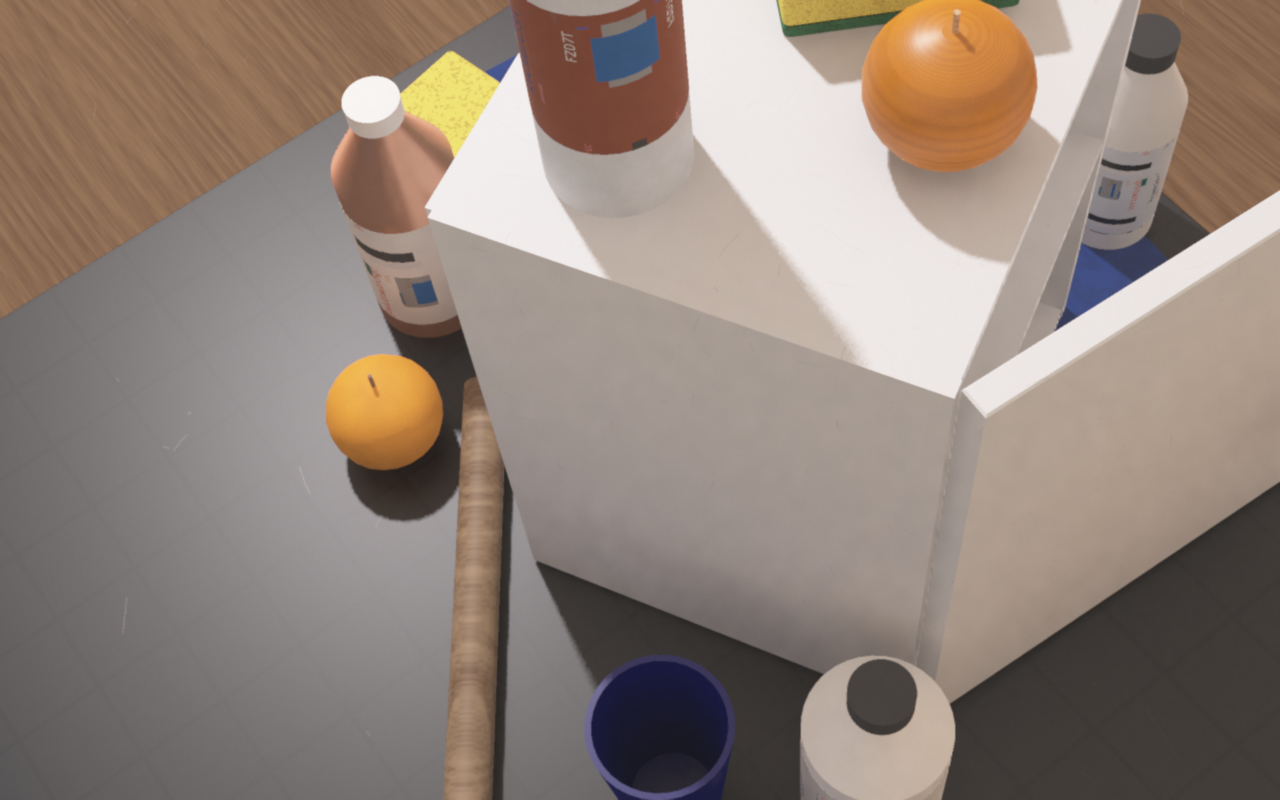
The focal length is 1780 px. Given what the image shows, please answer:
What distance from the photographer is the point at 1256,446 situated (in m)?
0.875

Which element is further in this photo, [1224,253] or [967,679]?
[967,679]

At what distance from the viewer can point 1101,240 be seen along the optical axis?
3.397ft

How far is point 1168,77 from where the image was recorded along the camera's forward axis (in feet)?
3.060

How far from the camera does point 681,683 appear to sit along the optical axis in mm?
842

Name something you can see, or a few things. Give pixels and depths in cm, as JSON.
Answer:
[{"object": "bottle", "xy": [1139, 137], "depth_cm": 95.0}]

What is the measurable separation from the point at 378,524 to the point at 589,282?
14.06 inches

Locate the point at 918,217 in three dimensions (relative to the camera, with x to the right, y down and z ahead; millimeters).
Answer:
(106, -69, 675)

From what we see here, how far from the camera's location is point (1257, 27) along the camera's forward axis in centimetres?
191.6

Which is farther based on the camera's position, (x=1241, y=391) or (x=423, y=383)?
(x=423, y=383)

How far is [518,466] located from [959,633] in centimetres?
22.5

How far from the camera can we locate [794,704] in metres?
0.924

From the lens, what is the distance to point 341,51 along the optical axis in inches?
78.67

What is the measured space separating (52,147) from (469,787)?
4.265ft

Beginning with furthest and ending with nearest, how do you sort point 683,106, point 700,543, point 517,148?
point 700,543
point 517,148
point 683,106

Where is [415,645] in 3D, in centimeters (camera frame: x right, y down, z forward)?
(-12.0, 13.2, 95.6)

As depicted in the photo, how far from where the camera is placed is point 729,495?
79.0cm

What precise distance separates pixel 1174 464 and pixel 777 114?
263 mm
